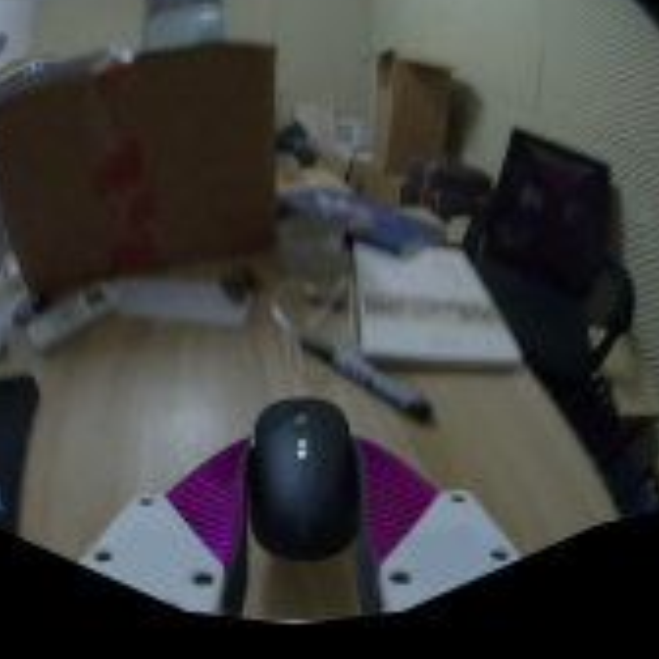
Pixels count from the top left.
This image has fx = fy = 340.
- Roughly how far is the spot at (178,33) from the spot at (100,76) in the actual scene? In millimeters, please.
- 3449 millimeters
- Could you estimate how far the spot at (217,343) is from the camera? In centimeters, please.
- 33.3 centimeters
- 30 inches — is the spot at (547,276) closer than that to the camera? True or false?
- false
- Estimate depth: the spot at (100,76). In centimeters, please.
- 24.5 centimeters
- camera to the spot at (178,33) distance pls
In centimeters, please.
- 214.6 centimeters
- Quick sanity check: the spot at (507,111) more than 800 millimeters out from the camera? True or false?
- true
